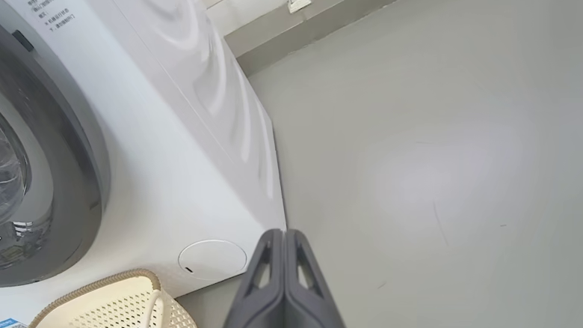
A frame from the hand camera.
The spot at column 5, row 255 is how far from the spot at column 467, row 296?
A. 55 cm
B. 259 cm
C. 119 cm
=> A
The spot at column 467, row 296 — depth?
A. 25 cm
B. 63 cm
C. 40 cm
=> C
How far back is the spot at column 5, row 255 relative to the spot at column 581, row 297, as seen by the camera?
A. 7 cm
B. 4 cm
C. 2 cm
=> A
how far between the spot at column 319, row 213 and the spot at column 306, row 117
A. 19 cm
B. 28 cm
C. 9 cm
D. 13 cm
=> B
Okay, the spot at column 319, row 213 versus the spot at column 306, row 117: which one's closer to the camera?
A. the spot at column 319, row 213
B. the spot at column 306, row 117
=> A
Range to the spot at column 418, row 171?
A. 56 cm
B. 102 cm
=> A
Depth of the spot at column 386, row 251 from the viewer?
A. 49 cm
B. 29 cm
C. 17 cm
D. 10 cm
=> A
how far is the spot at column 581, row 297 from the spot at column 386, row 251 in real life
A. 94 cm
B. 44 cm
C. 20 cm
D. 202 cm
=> C
